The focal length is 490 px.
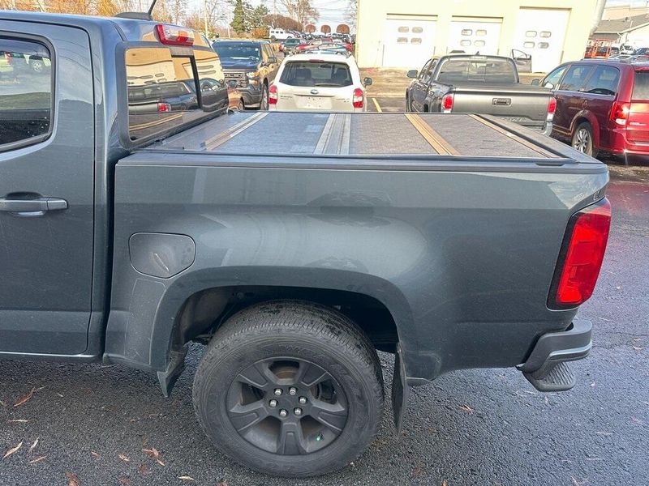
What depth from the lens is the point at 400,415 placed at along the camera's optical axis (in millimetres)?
2213

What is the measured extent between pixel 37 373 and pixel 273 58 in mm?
14765

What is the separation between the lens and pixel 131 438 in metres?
2.57

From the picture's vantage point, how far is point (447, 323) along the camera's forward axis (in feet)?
6.66

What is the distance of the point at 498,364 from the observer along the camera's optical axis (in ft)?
7.06

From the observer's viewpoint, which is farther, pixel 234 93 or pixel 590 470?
pixel 234 93

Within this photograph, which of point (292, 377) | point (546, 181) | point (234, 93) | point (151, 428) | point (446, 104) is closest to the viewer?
point (546, 181)

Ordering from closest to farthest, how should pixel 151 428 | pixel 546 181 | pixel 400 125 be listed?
1. pixel 546 181
2. pixel 151 428
3. pixel 400 125

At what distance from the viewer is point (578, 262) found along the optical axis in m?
1.94

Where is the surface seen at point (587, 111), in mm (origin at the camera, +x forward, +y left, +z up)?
(8227, -4442, 2224)

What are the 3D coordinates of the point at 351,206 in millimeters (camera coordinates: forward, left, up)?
(1919, -107, 142)

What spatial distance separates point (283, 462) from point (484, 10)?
25669mm

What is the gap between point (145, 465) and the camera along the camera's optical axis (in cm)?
241

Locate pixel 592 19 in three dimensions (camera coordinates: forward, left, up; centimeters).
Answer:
(2341, -1287, 1073)

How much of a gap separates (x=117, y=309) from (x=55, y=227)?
430 mm

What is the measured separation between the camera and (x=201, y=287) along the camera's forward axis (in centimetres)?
202

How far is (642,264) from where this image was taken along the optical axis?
15.9 ft

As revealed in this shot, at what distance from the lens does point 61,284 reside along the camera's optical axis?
2113 mm

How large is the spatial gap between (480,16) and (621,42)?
46806 mm

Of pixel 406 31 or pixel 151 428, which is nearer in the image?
pixel 151 428

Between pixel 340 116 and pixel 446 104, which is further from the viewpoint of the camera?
pixel 446 104

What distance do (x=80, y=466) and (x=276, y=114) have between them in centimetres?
252

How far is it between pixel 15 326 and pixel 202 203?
108cm
